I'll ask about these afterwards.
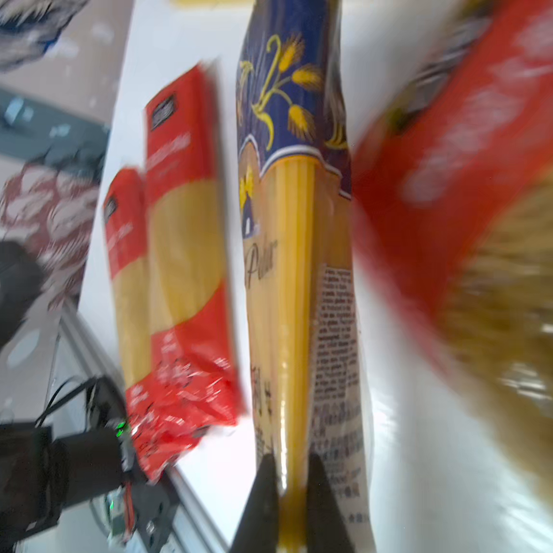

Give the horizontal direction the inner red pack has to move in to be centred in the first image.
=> Right.
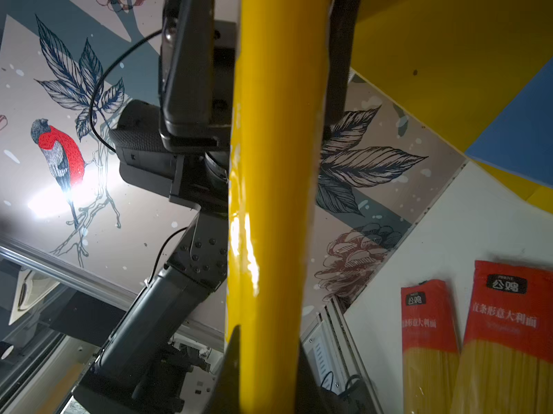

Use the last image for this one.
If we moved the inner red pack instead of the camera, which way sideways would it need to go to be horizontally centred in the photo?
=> Left.
